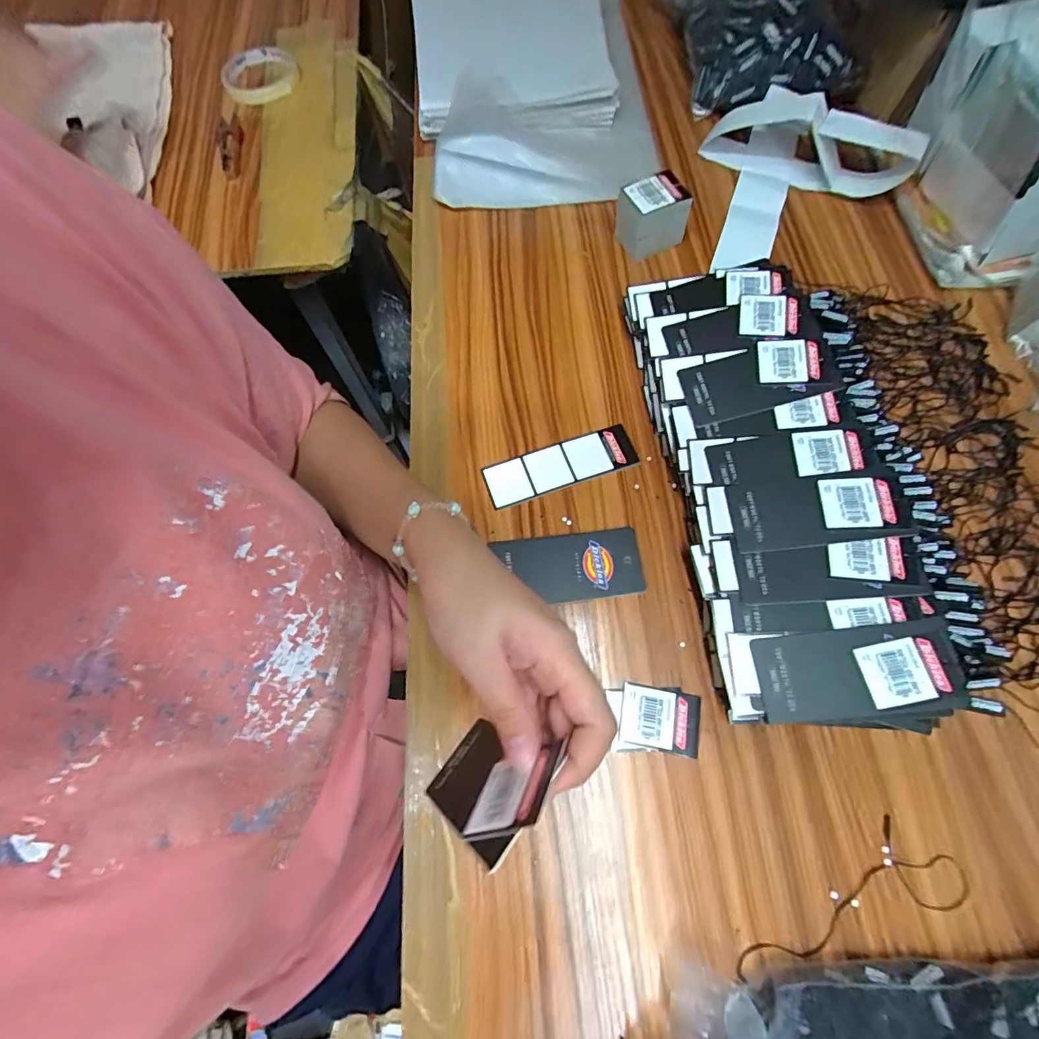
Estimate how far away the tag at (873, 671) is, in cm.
28.3
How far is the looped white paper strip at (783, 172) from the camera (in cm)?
47.0
